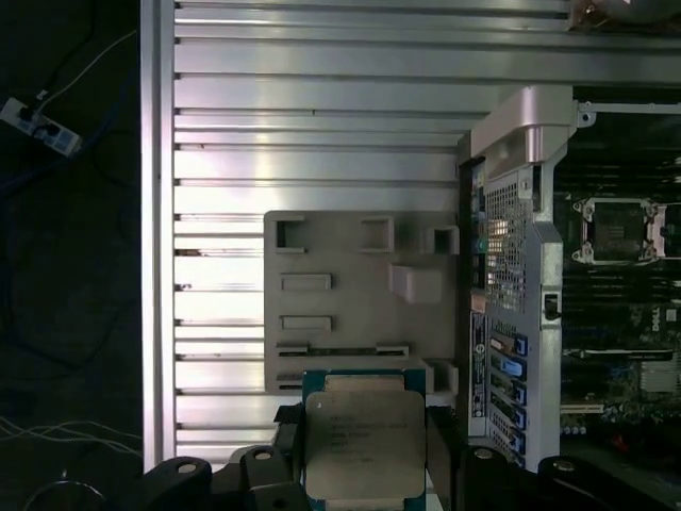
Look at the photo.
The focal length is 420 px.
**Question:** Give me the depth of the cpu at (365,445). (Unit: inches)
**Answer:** It's 5.7 in away.

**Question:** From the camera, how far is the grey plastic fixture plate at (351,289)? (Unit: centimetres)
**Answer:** Maybe 47.3 cm.

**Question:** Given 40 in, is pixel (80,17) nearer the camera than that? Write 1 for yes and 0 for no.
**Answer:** 0

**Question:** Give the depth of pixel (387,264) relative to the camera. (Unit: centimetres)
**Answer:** Looks like 47.4 cm.

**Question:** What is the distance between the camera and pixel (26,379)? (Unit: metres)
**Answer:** Its depth is about 1.250 m.

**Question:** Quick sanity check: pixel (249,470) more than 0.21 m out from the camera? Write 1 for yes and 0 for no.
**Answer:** 0

